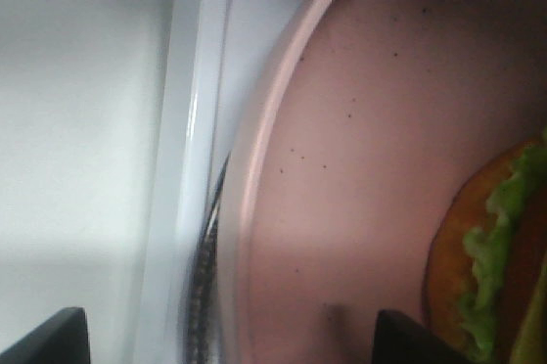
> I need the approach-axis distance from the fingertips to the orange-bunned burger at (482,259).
1.5 inches
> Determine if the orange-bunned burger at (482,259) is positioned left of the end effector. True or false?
false
